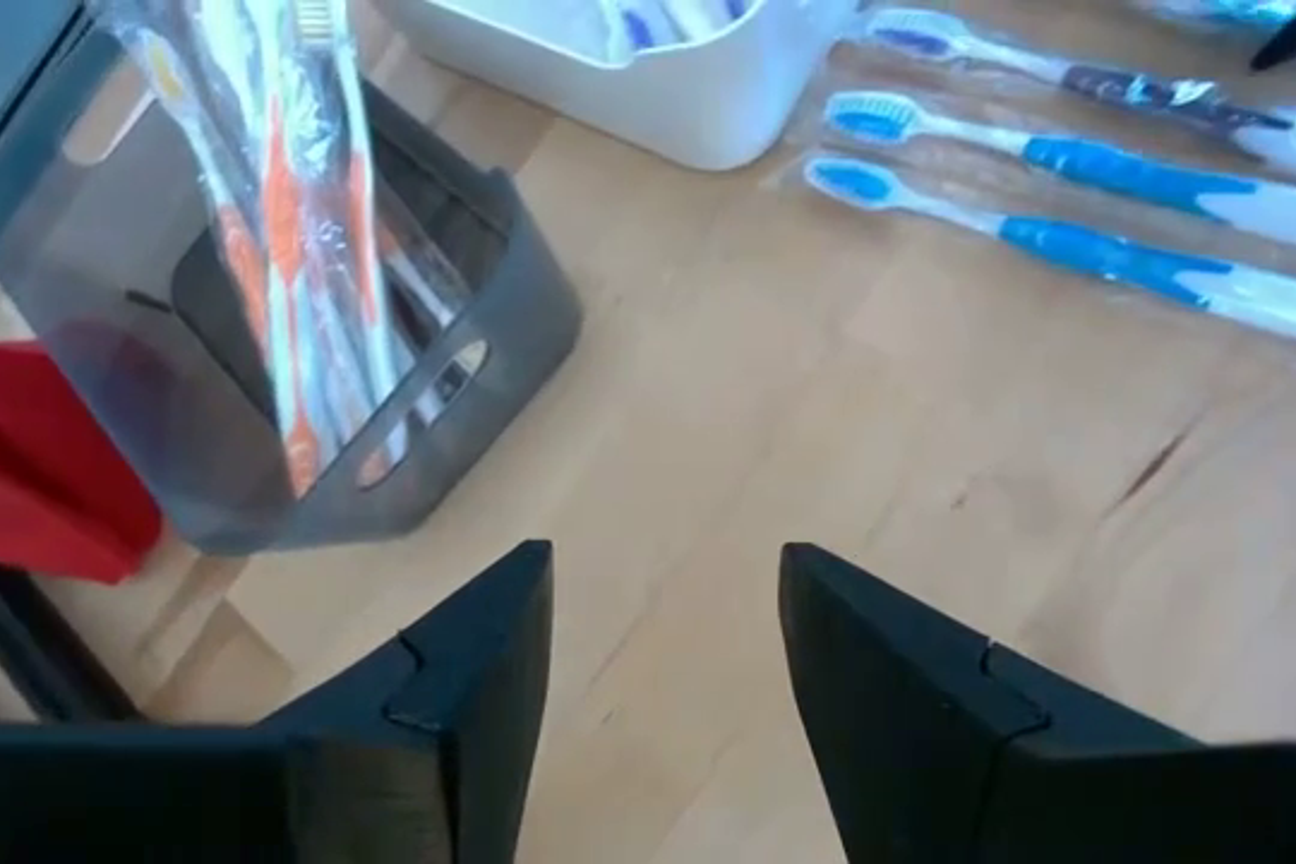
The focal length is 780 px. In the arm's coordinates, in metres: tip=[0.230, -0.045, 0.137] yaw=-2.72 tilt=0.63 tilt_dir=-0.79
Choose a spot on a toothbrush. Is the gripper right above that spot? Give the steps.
Toothbrush: at (1234, 291)
Spot straight below the gripper: (742, 603)
Offset right in the image: about 0.146 m
Offset up in the image: about 0.087 m
Image right, in the arm's axes = (cos(yaw), sin(yaw)) = (cos(-2.72), sin(-2.72)) = (-0.912, -0.409)
Image up, in the arm's axes = (-sin(yaw), cos(yaw)) = (0.409, -0.912)
Move = offset right * image right + offset up * image up = 0.146 * (-0.912, -0.409) + 0.087 * (0.409, -0.912) = (-0.098, -0.139) m
Goal = tip + move = (0.230, -0.045) + (-0.098, -0.139) = (0.132, -0.184) m
Length of the move = sqrt((-0.098)^2 + (-0.139)^2) = 0.170 m
Lined up (within 0.02 m)? 0.170 >= 0.02, so no
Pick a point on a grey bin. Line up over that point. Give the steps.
Grey bin: at (87, 231)
Spot straight below the gripper: (742, 603)
Offset right in the image: about -0.257 m
Offset up in the image: about 0.153 m
Image right, in the arm's axes = (cos(yaw), sin(yaw)) = (cos(-2.72), sin(-2.72)) = (-0.912, -0.409)
Image up, in the arm's axes = (-sin(yaw), cos(yaw)) = (0.409, -0.912)
Move = offset right * image right + offset up * image up = -0.257 * (-0.912, -0.409) + 0.153 * (0.409, -0.912) = (0.297, -0.034) m
Goal = tip + move = (0.230, -0.045) + (0.297, -0.034) = (0.527, -0.079) m
Length of the move = sqrt(0.297^2 + (-0.034)^2) = 0.299 m
Lined up already (within 0.02 m)? 0.299 >= 0.02, so no
